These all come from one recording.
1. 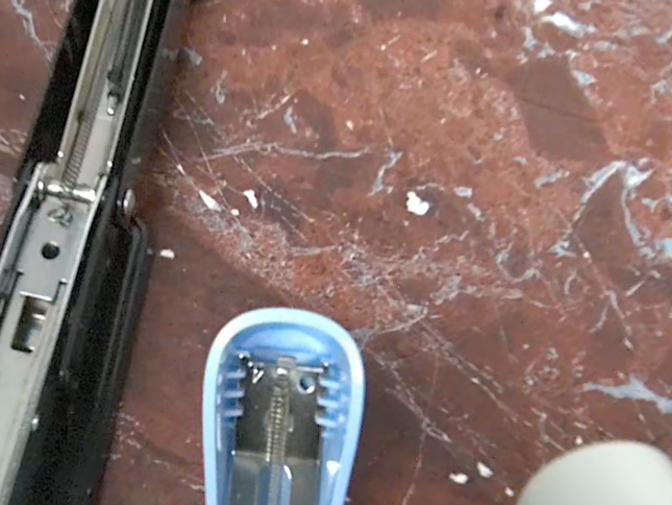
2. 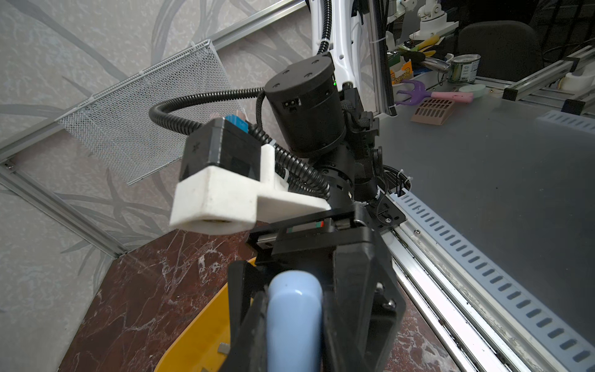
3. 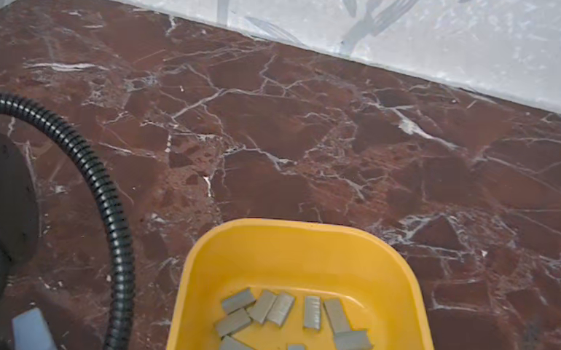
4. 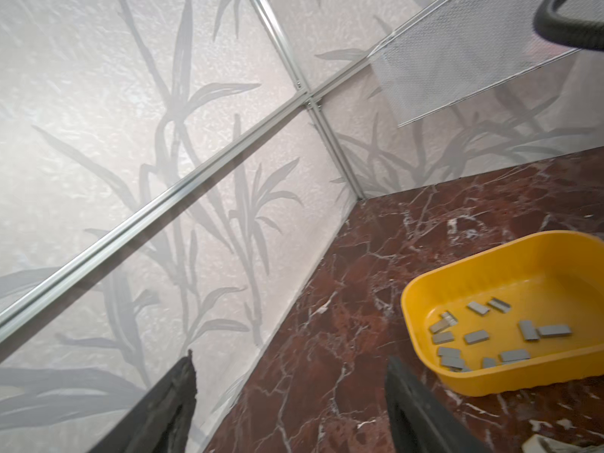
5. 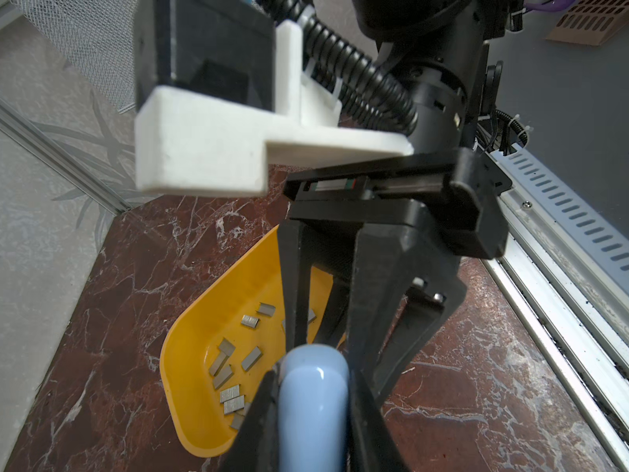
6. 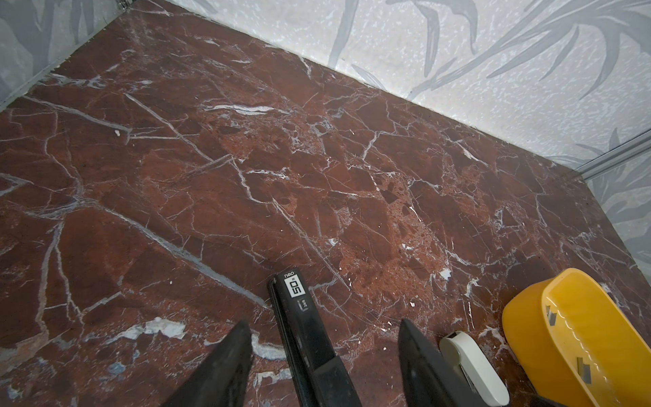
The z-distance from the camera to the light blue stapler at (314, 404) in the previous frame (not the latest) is 8.2 centimeters.
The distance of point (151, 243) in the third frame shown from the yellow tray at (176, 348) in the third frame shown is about 15.1 centimeters.
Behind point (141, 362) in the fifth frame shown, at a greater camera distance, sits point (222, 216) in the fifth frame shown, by 12.9 centimeters.
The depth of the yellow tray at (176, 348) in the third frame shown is 32.4 centimeters.
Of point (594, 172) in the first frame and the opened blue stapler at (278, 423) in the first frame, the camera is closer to the opened blue stapler at (278, 423) in the first frame.
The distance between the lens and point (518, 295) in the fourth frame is 39.1 centimeters.
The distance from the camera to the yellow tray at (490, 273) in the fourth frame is 41.0 centimeters.
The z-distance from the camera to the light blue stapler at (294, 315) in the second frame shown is 8.1 centimeters.
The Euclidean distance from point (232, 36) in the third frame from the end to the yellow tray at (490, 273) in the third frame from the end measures 78.3 centimeters.
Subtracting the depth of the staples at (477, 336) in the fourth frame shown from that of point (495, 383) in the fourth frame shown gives -7.6 centimeters.
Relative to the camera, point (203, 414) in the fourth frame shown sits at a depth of 52.5 centimeters.
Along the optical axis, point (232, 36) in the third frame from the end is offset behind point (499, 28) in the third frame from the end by 17.3 centimeters.
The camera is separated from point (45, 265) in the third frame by 43.2 centimeters.
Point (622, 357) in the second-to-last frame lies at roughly 22.8 centimeters from the camera.
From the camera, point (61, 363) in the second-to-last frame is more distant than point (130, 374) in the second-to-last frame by 6.4 centimeters.
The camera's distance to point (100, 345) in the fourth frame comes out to 42.3 centimeters.
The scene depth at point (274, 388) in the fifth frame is 8.2 centimeters.
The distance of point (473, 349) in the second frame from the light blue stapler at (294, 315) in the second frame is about 31.3 centimeters.
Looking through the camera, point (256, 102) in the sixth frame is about 36.3 centimeters away.
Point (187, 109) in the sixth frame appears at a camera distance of 31.3 centimeters.
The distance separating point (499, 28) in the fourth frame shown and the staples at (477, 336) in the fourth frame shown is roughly 53.6 centimeters.
